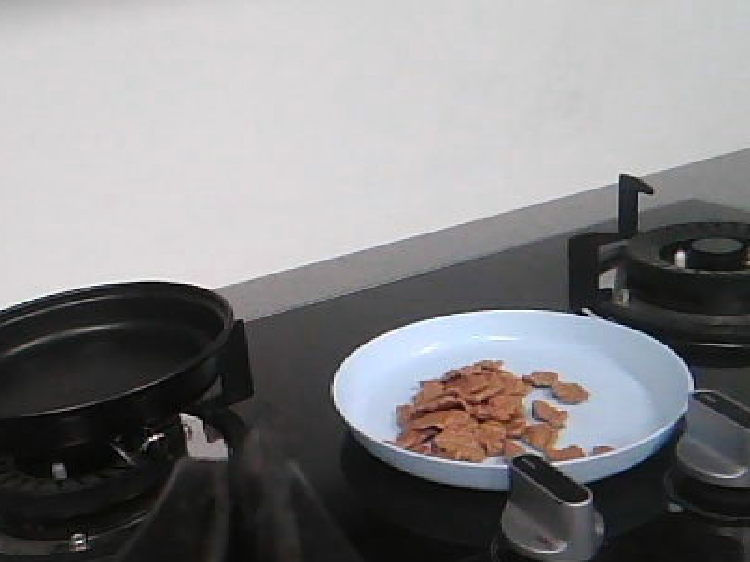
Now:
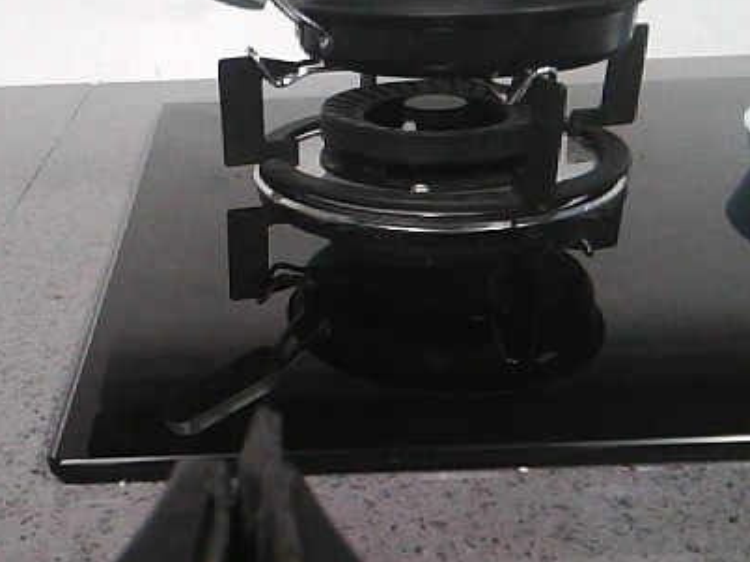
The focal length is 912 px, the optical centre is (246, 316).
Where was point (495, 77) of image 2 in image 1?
[119, 439]
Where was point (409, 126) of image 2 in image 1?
[58, 469]
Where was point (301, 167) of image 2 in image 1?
out of view
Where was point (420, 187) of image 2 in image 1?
[77, 538]
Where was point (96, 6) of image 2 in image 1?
out of view
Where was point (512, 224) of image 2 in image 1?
hidden
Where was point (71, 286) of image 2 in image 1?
out of view
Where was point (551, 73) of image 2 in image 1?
[161, 432]
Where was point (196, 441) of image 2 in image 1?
out of view
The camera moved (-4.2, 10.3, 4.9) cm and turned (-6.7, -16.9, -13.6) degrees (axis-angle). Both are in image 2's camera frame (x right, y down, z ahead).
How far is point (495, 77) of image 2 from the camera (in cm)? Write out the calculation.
Same point in image 1: (119, 439)
Lens distortion: small
Without the rotation = (119, 439) rotated by (6.7, 16.9, 13.6) degrees = (375, 331)
Parallax in y = 331 - 77 = 254 px
Pixels from centre = 331 - 316 = 15 px
Depth = (focal length * move down - pixels from centre * move ahead) / parallax = (912 * 10.3 - 15 * 4.9) / 254 = (9393.6 - 73.5) / 254 = 9320.1 / 254 = 36.7 cm
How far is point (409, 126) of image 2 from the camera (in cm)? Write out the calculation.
Same point in image 1: (58, 469)
Lens distortion: small
Without the rotation = (58, 469) rotated by (6.7, 16.9, 13.6) degrees = (311, 344)
Parallax in y = 344 - 126 = 218 px
Pixels from centre = 344 - 316 = 28 px
Depth = (focal length * move down - pixels from centre * move ahead) / parallax = (912 * 10.3 - 28 * 4.9) / 218 = (9393.6 - 137.2) / 218 = 9256.4 / 218 = 42.5 cm
